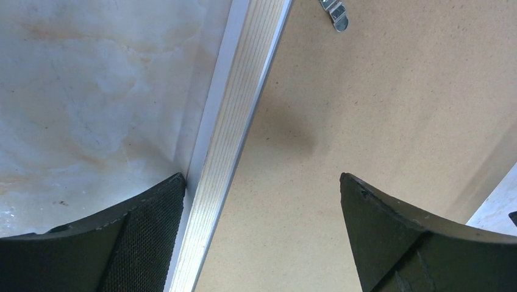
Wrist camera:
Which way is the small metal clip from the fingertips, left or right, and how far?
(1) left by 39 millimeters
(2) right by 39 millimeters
2
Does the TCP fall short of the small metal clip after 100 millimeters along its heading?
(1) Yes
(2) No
2
